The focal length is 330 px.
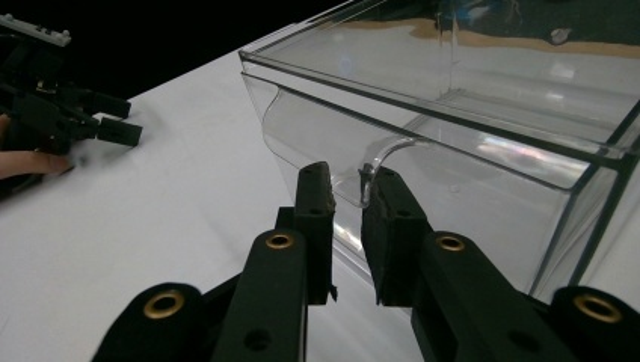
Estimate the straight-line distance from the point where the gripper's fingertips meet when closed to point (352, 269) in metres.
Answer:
0.087

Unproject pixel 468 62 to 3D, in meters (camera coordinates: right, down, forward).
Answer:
(0.133, -0.106, 0.289)

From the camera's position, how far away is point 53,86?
1.084 ft

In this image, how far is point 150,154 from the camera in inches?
13.43

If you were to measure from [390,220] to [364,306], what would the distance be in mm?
109

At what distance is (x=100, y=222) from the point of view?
0.893 ft

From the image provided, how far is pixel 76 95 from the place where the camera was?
37.1 cm

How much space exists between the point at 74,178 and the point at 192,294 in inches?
14.20

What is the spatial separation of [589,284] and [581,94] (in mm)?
166

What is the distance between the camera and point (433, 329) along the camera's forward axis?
71mm

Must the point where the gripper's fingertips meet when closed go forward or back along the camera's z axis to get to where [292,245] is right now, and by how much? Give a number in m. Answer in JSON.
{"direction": "back", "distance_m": 0.040}

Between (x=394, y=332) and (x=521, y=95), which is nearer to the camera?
(x=394, y=332)

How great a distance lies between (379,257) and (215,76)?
1.516 ft

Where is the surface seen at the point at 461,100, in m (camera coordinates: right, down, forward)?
(0.128, -0.073, 0.292)

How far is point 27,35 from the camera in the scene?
30.1 cm

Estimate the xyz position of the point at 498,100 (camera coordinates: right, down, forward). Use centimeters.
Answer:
(15.5, -7.0, 28.0)

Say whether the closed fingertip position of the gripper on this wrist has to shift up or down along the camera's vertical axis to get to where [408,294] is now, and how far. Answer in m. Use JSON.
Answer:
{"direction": "down", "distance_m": 0.021}

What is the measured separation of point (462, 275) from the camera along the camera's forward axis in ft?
0.203

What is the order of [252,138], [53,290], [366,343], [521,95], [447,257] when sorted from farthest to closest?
[252,138]
[521,95]
[53,290]
[366,343]
[447,257]

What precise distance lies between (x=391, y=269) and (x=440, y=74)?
0.254 metres

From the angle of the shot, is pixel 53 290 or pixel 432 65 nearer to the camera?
pixel 53 290

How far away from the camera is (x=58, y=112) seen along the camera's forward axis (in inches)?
11.78

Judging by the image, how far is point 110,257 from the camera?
23.9 centimetres

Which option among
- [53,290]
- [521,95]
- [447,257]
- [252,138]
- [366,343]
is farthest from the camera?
[252,138]

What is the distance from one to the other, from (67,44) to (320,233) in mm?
378

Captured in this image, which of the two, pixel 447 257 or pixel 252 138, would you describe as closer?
pixel 447 257

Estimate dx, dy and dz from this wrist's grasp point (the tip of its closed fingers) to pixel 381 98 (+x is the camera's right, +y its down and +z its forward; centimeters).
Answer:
(0.8, -3.1, -2.4)
